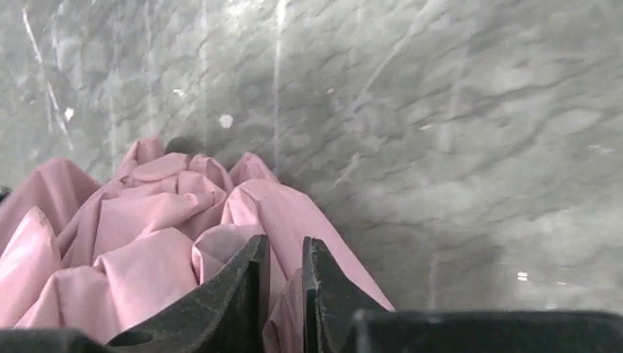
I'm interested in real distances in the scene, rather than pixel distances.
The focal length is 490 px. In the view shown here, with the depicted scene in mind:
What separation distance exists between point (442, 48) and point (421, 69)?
0.011 m

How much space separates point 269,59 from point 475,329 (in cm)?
18.8

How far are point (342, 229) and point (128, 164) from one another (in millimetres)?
98

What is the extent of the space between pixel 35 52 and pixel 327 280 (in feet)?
0.841

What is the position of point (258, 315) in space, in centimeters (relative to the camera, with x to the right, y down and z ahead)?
(-1.4, 3.6, 12.7)

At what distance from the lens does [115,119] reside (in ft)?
0.860

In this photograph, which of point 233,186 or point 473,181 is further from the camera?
point 233,186

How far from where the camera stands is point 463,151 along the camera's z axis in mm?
181

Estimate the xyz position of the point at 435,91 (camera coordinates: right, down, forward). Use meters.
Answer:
(0.045, -0.031, 0.180)

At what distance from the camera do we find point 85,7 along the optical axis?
0.253 metres

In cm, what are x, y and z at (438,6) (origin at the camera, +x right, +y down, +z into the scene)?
(4.4, -5.9, 17.3)

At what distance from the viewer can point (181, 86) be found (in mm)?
236

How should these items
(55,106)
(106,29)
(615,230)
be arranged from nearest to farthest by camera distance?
(615,230) → (106,29) → (55,106)

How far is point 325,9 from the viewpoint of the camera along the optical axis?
19.3 cm

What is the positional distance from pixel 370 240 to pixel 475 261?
43 millimetres

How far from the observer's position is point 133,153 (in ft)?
0.734

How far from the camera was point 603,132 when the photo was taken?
6.25 inches

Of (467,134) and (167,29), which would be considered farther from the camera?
(167,29)

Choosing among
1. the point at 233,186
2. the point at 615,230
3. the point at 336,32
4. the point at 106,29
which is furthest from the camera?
the point at 106,29

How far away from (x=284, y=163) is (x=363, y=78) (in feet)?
0.173

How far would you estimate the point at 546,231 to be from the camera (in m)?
0.174

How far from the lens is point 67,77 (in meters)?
0.272
